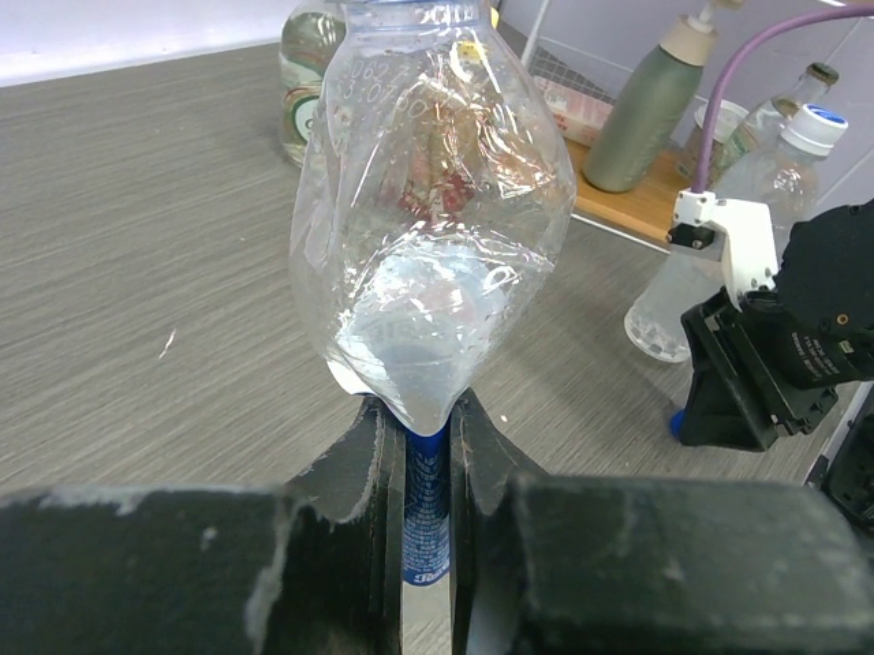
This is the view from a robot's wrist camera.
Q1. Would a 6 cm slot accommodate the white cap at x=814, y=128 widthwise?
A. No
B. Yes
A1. B

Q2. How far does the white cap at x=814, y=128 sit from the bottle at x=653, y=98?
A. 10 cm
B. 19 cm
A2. B

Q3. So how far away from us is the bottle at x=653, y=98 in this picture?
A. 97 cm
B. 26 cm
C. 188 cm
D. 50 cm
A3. D

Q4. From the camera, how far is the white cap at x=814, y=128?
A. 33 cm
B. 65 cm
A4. A

